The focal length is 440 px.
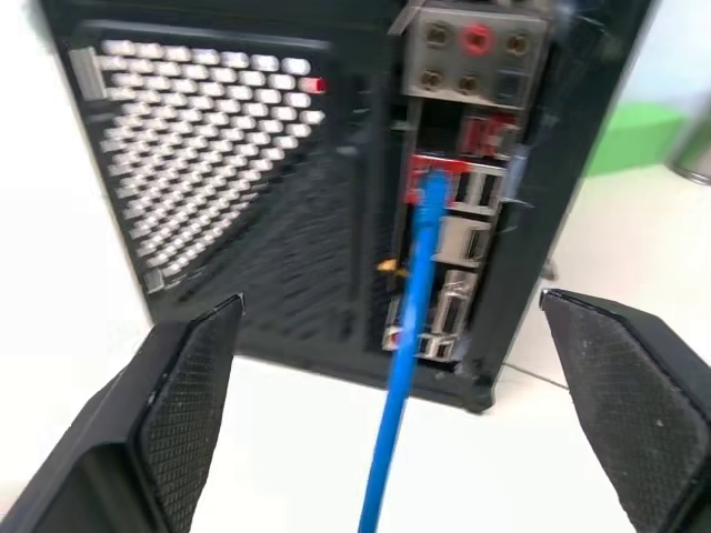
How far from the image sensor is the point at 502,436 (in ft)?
0.71

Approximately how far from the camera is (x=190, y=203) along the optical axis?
0.613ft

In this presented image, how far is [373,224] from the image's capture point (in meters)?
0.17

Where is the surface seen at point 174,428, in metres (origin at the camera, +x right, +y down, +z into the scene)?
(-0.027, 0.025, 0.066)

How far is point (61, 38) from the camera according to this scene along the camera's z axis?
0.15 m

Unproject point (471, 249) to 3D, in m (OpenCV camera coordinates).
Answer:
(0.048, -0.007, 0.174)

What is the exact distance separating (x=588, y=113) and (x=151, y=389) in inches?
5.46

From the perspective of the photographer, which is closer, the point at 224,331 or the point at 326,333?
the point at 224,331

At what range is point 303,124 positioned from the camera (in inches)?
6.10

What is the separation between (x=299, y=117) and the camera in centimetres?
15.4

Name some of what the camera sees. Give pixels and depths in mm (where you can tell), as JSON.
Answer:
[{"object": "blue ethernet cable", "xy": [409, 322]}, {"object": "port", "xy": [428, 178], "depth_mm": 158}]

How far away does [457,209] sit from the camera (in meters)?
0.16

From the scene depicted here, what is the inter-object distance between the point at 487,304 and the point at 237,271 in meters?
0.11

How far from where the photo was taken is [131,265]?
0.718 ft

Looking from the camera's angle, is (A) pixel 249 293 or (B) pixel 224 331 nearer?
(B) pixel 224 331

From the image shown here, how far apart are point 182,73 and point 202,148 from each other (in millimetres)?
27

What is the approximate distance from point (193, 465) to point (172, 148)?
135 millimetres
